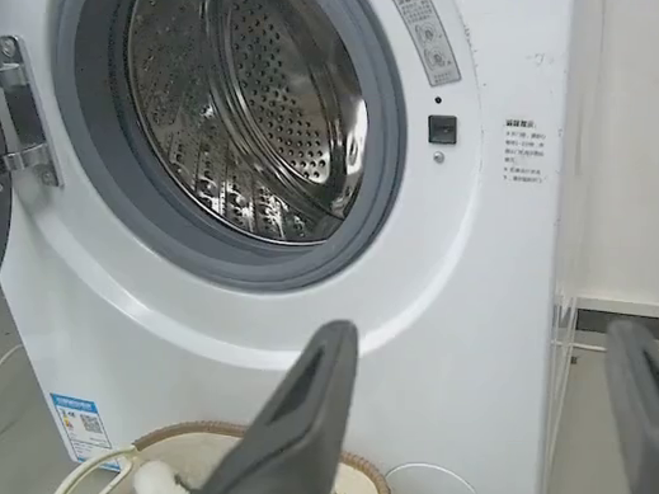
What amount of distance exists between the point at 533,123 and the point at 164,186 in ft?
1.38

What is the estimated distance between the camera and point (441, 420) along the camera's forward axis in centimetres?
58.1

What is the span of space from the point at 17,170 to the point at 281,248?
261 mm

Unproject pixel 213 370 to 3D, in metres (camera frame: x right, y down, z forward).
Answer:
(-0.118, 0.129, 0.682)

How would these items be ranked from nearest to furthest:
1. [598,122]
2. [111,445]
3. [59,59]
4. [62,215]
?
1. [59,59]
2. [62,215]
3. [111,445]
4. [598,122]

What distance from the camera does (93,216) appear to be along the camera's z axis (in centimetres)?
69.2

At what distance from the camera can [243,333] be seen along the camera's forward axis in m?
0.66

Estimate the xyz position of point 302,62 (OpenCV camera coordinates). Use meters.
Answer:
(-0.032, -0.252, 0.912)

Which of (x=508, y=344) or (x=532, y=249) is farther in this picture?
(x=508, y=344)

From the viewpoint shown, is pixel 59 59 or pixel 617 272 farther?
pixel 617 272

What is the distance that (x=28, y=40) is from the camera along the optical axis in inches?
25.18

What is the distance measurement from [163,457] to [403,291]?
34.0 cm

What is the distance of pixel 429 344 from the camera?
55.1 centimetres

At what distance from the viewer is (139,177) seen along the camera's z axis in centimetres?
69.2

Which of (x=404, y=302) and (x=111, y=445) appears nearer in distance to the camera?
(x=404, y=302)

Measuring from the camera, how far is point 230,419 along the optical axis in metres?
0.70

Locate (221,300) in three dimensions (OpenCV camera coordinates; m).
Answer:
(-0.105, 0.054, 0.661)

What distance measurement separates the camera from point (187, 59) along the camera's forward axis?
0.77 m

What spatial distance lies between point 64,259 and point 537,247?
0.49m

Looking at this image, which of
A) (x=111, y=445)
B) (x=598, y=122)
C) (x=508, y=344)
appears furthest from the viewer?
(x=598, y=122)

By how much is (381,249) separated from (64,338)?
410mm

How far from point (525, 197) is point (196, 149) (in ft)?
1.52

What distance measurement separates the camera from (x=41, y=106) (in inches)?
26.08
